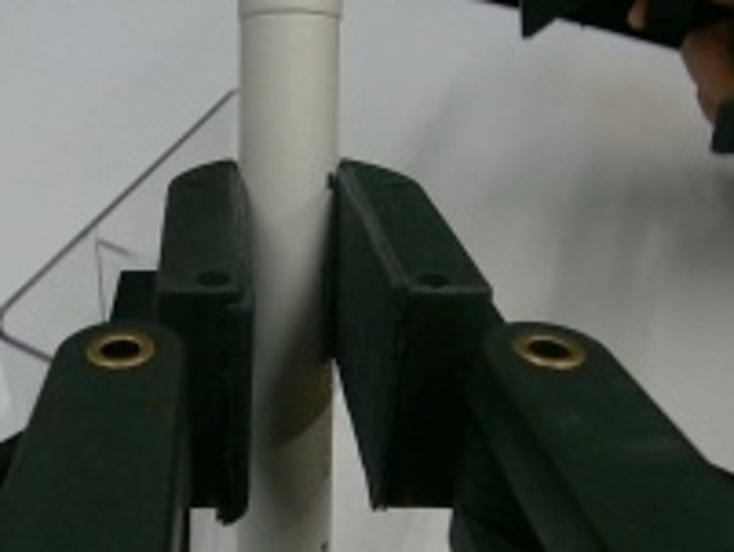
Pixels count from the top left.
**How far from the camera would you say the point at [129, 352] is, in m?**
Roughly 0.064 m from the viewpoint.

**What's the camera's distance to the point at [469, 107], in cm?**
The camera is 47.2 cm from the point at [469, 107].

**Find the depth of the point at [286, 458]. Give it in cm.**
Close to 9.5 cm.

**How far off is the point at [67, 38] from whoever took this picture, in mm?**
468 mm, roughly.

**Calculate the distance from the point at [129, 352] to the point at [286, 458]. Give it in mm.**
36 mm

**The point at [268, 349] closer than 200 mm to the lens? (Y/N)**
Y

